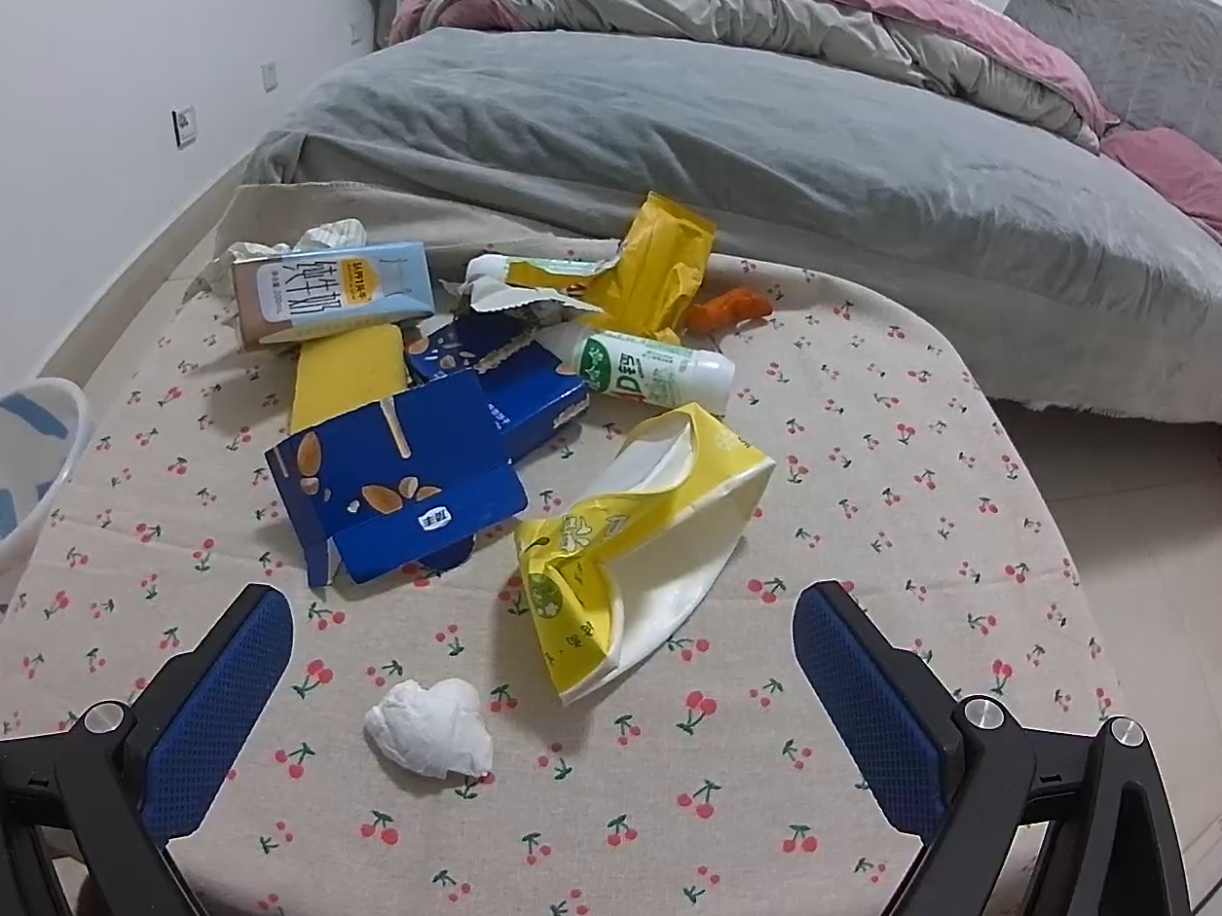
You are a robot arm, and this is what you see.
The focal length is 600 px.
Input: Could you tell me how long the blue box at (388, 486) is in the real world? A rough figure will do.
Output: 10 centimetres
Input: Not the length, the width: how wide is the blue box at (388, 486)? A rough figure will do.
Output: 7 centimetres
Input: Which is at a greater distance from the camera, the grey duvet at (567, 147) or the white bottle at (631, 367)?
Output: the grey duvet
Input: How wide must the gripper open to fit around the white bottle at (631, 367)? A rough figure will do.
Output: 3 centimetres
Input: Please, the length of the white bottle at (631, 367)? A rough figure will do.
Output: 10 centimetres
